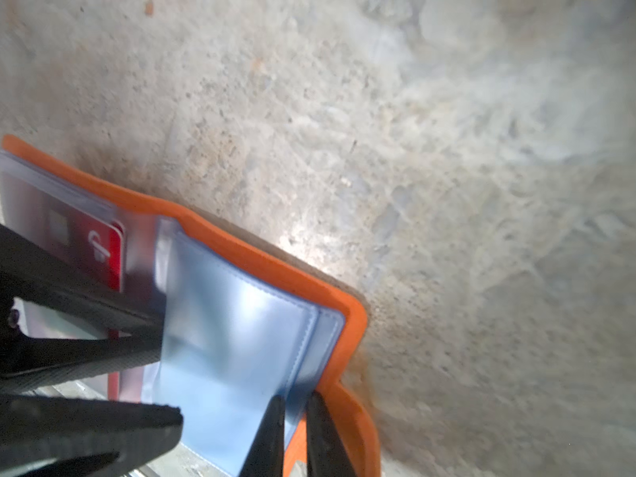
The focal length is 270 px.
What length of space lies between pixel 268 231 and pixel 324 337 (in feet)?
0.115

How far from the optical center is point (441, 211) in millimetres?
68

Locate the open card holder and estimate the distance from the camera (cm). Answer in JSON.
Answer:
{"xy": [261, 264], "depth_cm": 8.3}

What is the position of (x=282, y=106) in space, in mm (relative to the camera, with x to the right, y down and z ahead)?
(-10, -33, 73)

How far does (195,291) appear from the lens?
0.087 metres

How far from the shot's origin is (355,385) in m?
0.087

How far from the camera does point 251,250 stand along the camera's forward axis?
0.084 m

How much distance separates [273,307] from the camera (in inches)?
3.19

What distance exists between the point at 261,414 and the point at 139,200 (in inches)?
3.29

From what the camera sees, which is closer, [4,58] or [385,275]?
[385,275]

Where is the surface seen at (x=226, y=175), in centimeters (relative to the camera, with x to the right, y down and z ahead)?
(-2.9, -1.8, 8.3)

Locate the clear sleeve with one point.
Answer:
(237,330)

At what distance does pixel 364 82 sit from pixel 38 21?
0.390 feet

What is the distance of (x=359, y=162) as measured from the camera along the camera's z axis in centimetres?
7.1

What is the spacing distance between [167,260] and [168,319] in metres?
0.022

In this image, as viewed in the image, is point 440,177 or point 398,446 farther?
point 398,446

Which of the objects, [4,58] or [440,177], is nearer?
[440,177]

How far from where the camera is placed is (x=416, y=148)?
6.7cm

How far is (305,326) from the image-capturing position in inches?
3.15
